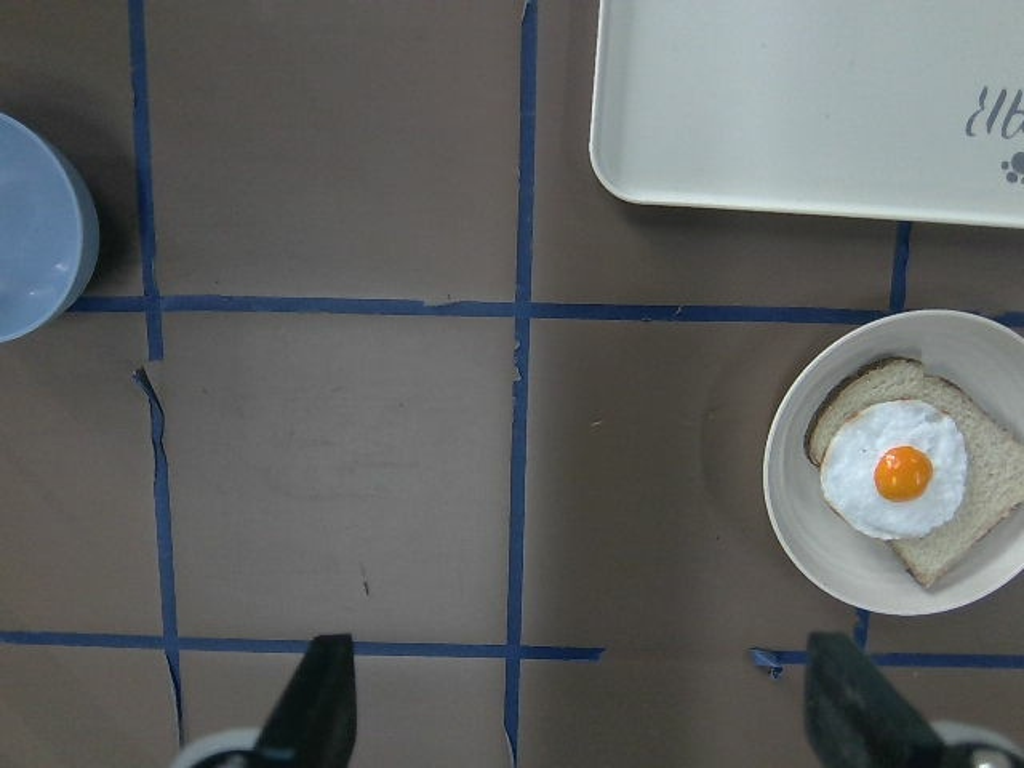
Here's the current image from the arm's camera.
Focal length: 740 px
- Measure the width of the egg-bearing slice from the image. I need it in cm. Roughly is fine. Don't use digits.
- Nine centimetres.
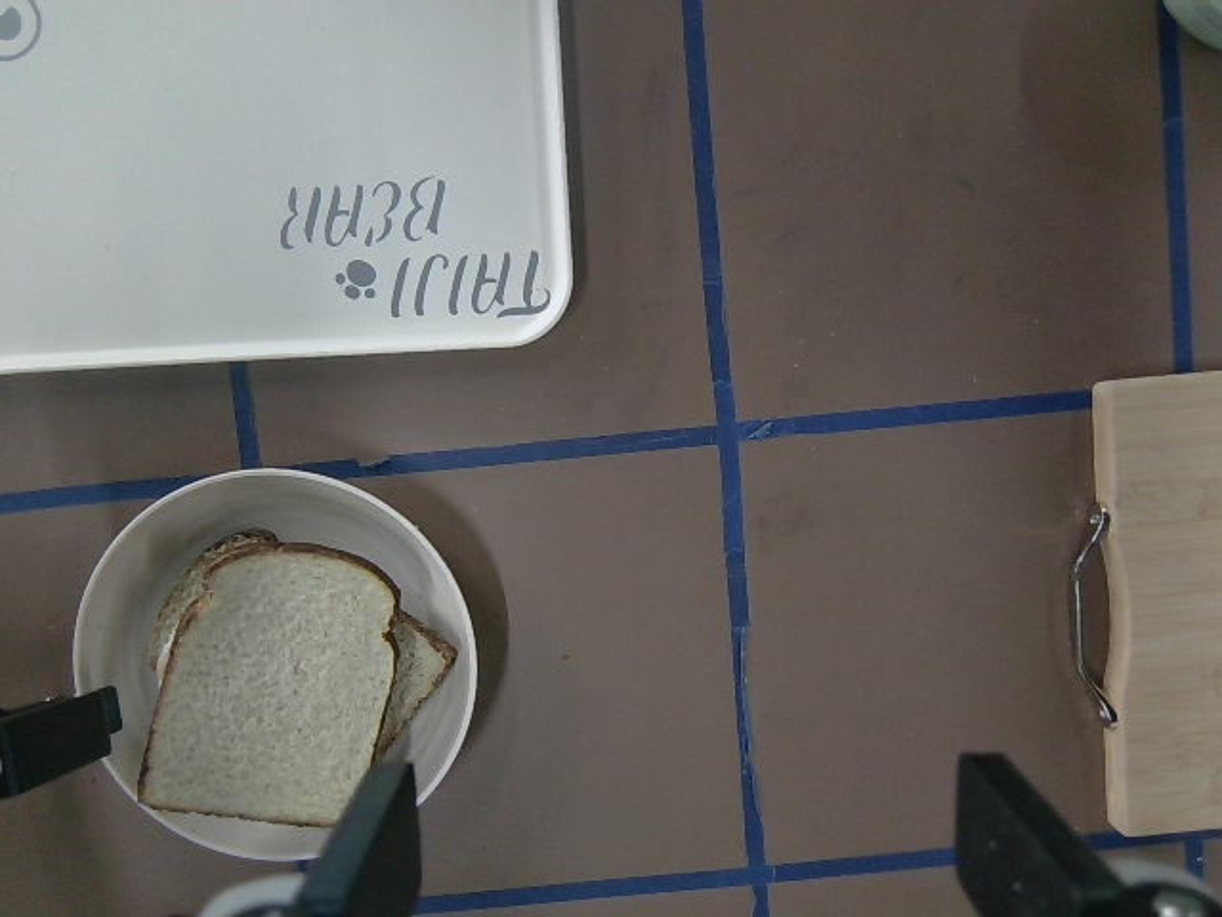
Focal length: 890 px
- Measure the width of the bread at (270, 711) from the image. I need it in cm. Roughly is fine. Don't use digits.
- Ten centimetres.
